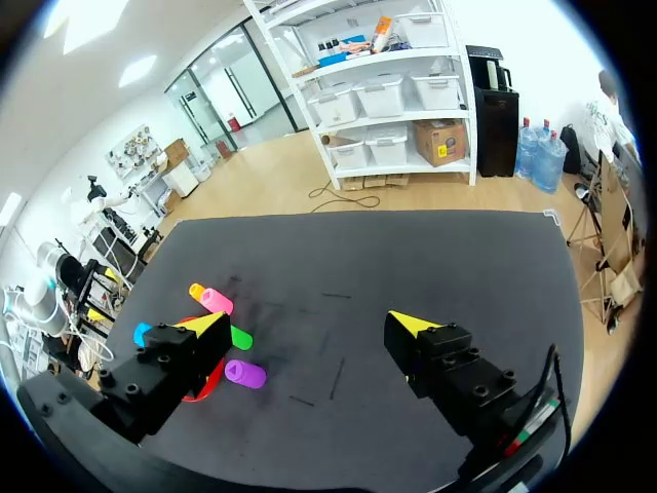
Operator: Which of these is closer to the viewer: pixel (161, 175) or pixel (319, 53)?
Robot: Pixel (319, 53).
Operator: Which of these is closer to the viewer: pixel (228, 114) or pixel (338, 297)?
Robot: Pixel (338, 297).
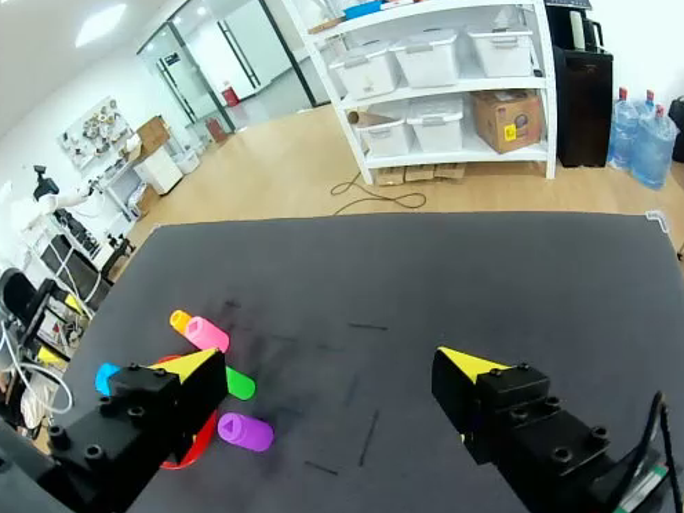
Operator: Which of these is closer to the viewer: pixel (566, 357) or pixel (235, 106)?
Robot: Pixel (566, 357).
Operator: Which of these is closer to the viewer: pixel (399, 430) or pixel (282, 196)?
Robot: Pixel (399, 430).
